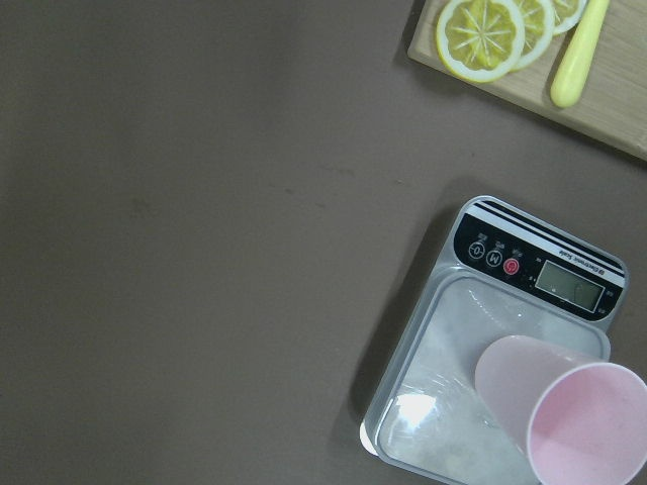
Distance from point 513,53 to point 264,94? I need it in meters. 0.17 m
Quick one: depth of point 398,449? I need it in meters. 0.33 m
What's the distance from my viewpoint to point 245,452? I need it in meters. 0.35 m
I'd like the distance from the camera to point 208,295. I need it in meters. 0.33 m
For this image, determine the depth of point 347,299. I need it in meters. 0.35 m
